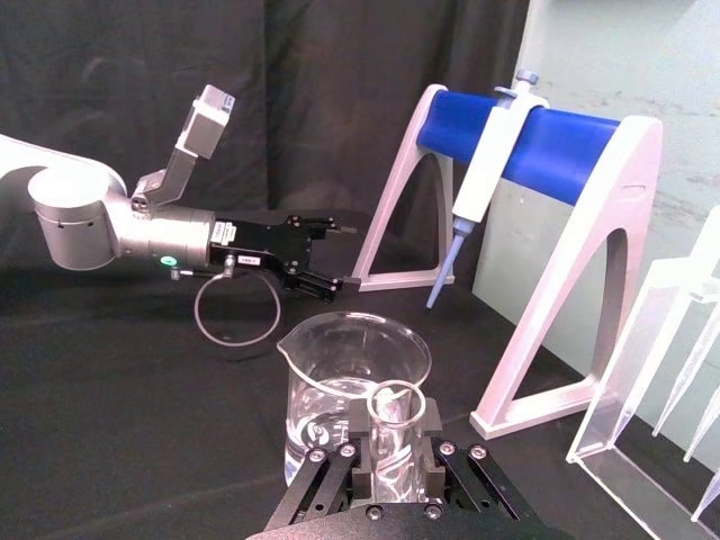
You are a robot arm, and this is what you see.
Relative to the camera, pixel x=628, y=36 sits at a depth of 69.1 cm.
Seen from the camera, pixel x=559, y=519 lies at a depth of 32.6 cm.
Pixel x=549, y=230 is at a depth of 86.1 cm.
